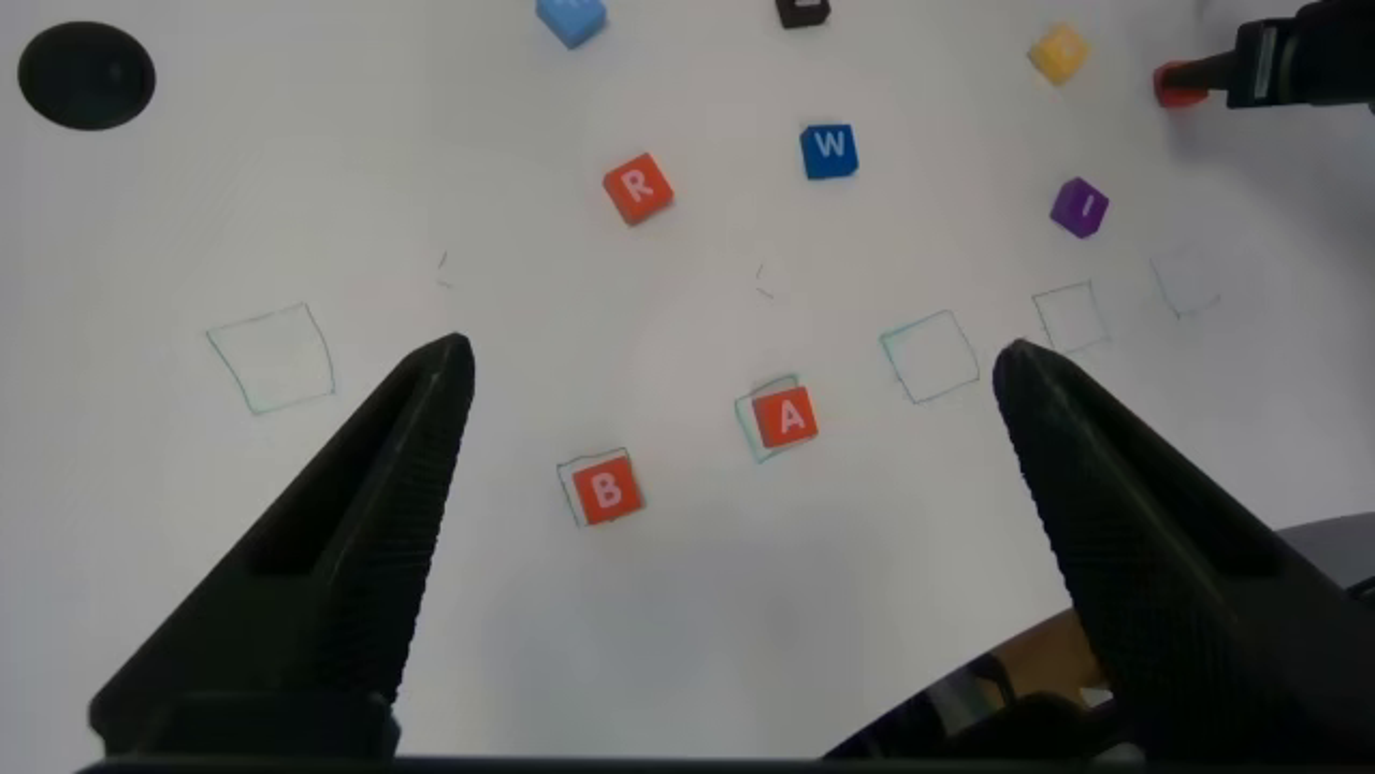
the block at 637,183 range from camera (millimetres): 398
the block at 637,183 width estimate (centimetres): 3.3
